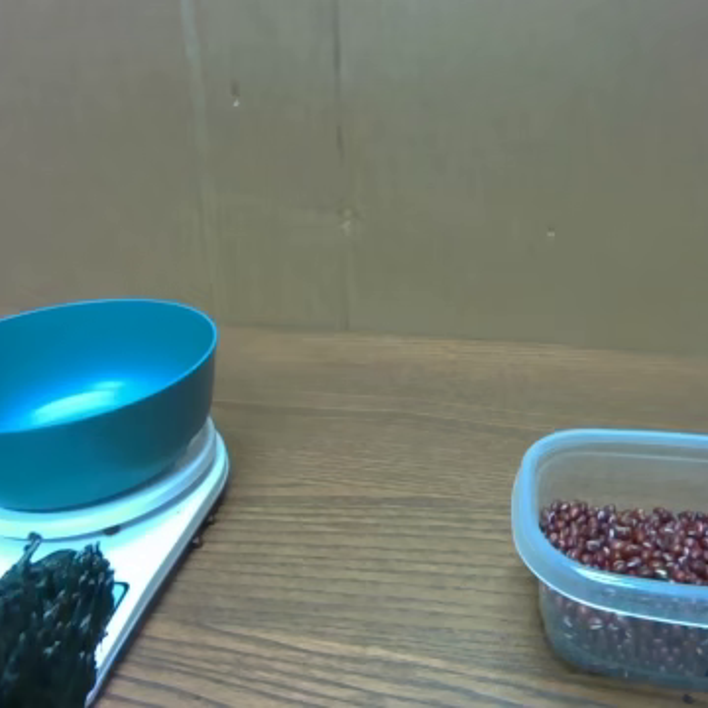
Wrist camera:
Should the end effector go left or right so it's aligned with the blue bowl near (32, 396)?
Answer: left
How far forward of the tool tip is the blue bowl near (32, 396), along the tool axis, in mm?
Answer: 291
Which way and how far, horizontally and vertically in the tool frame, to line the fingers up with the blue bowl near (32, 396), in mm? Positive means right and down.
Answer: [-257, 128]
